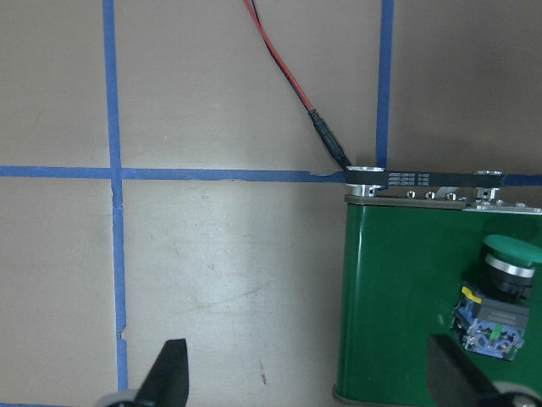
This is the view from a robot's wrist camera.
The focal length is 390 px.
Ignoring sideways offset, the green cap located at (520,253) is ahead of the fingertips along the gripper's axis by 11.7 centimetres.
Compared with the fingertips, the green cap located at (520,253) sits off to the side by 16.0 centimetres right.
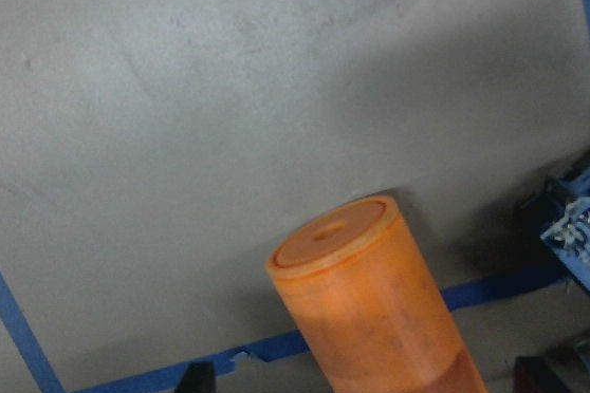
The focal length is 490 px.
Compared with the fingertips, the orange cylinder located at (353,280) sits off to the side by 0.4 centimetres left.
